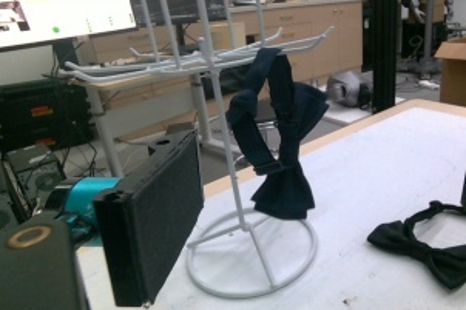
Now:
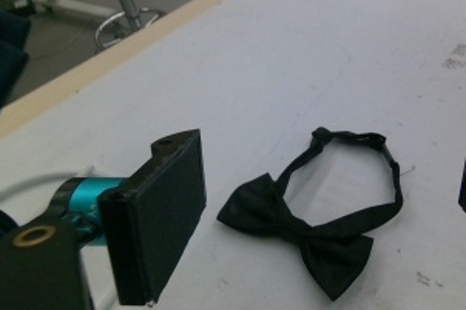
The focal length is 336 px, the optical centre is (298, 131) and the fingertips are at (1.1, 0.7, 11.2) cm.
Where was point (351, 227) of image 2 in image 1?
[460, 252]
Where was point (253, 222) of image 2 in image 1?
[392, 243]
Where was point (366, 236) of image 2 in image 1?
out of view
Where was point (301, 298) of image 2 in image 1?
[427, 289]
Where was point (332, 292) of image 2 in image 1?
[449, 283]
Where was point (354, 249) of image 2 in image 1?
[463, 263]
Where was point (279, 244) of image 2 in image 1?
[410, 259]
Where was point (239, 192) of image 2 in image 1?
[381, 227]
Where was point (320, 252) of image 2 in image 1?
[439, 260]
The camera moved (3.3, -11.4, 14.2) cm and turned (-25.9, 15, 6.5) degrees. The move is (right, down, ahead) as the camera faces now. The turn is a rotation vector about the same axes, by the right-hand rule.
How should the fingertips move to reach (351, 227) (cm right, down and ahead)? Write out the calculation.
In image 1: (460, 252)
Lens distortion: small
Corrected for the turn = (460, 252) rotated by (25.9, -15, -6.5) degrees = (359, 79)
Shift in y = 79 - 227 = -148 px
Pixels from centre = 79 - 131 = -52 px
Depth = (focal length · move down - pixels from centre · move ahead) / shift = (336 · (-11.4) - (-52) · 14.2) / (-148) = (-3830.4 - (-738.4)) / (-148) = -3092 / (-148) = 20.9 cm
Right of the camera = (x - centre x) · depth / focal length = (351 - 298) · 20.9 / 336 = 3.3 cm
Down from the camera = (y - centre y) · depth / focal length = (227 - 131) · 20.9 / 336 = 6.0 cm
From the fingertips = (right, down, depth) - fingertips = (3.3, 6.0, 20.9) - (1.1, 0.7, 11.2) = (2.2, 5.3, 9.7) cm
If I closed now, would that point be between the fingertips? no
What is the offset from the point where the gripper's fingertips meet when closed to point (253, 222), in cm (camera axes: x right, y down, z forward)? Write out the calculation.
In image 1: (392, 243)
Lens distortion: small
Corrected for the turn = (392, 243) rotated by (25.9, -15, -6.5) degrees = (301, 80)
Shift in y = 80 - 222 = -142 px
Pixels from centre = 80 - 131 = -51 px
Depth = (focal length · move down - pixels from centre · move ahead) / shift = (336 · (-11.4) - (-51) · 14.2) / (-142) = (-3830.4 - (-724.2)) / (-142) = -3106.2 / (-142) = 21.9 cm
Right of the camera = (x - centre x) · depth / focal length = (253 - 298) · 21.9 / 336 = -2.9 cm
Down from the camera = (y - centre y) · depth / focal length = (222 - 131) · 21.9 / 336 = 5.9 cm
From the fingertips = (right, down, depth) - fingertips = (-2.9, 5.9, 21.9) - (1.1, 0.7, 11.2) = (-4.0, 5.2, 10.7) cm
If I closed now, would that point be between the fingertips? no
